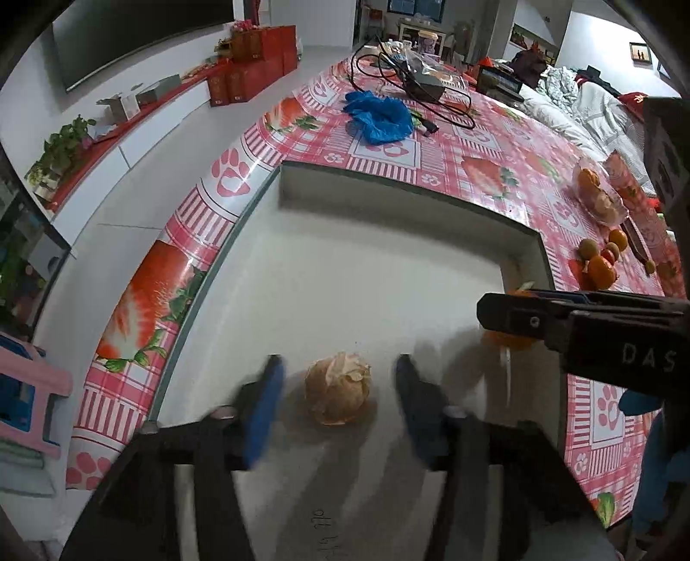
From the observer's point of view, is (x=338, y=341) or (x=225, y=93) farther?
(x=225, y=93)

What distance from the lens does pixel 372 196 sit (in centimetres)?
18.2

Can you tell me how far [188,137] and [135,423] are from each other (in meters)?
1.736

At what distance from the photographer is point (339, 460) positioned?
4.52 inches

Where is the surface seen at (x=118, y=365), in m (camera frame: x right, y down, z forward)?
(-0.125, 0.040, 0.108)

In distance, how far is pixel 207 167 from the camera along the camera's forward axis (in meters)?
1.076

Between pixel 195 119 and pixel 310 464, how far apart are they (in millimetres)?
2062

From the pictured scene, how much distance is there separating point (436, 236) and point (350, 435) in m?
0.150

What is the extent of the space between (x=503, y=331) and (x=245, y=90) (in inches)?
86.02

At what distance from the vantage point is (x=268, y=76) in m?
1.650

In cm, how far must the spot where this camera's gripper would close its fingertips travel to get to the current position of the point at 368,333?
2.9

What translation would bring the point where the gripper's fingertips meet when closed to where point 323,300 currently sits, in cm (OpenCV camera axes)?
(-0.9, -3.1, 2.9)

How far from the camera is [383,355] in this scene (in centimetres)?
14.4

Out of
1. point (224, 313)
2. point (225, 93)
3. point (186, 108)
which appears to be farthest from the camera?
point (225, 93)

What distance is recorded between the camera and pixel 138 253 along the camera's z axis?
0.821 metres

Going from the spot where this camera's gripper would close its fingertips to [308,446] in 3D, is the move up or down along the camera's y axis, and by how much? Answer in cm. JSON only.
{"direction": "down", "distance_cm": 4.2}

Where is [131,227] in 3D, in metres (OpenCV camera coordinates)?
(-0.910, -0.294, 0.878)

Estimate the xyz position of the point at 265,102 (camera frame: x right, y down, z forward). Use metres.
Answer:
(-0.532, -1.404, 1.508)

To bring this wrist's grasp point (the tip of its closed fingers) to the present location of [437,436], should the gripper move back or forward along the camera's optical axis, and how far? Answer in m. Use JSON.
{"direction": "back", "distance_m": 0.061}

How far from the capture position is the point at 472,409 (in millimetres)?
129

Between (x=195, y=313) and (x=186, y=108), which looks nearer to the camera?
(x=195, y=313)

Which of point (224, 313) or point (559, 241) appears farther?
point (559, 241)

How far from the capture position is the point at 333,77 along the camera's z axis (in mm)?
338

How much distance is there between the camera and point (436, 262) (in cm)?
17.9

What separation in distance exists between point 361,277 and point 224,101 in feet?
7.173

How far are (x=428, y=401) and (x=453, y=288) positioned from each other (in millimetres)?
107

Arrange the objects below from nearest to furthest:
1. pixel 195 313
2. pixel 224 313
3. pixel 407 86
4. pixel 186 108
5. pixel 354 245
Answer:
pixel 195 313 → pixel 224 313 → pixel 354 245 → pixel 407 86 → pixel 186 108
